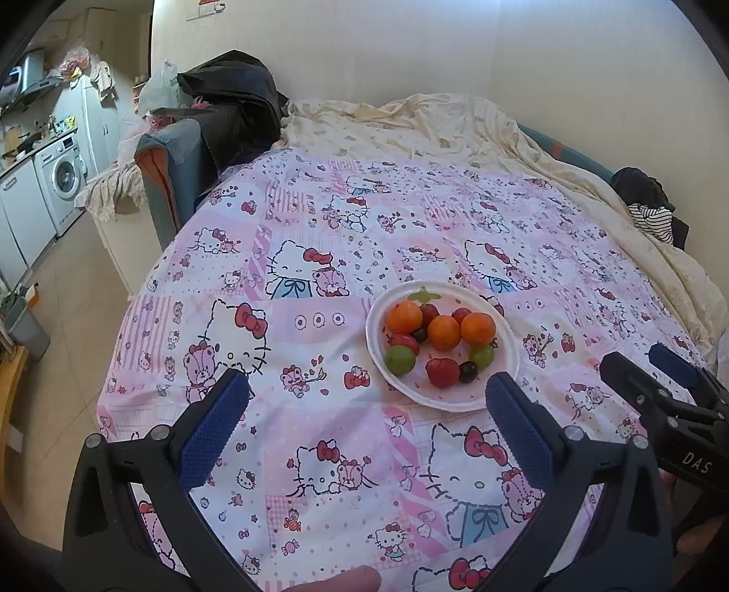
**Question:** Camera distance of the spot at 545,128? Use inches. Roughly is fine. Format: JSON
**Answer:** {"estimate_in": 42}

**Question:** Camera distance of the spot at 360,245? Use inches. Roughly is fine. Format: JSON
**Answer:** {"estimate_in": 18}

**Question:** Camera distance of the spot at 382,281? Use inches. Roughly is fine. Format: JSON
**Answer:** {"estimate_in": 16}

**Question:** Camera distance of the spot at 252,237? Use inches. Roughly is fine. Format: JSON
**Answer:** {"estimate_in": 16}

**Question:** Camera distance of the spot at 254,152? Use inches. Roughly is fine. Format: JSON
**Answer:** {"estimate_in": 35}

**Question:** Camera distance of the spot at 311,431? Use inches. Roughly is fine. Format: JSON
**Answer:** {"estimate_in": 9}

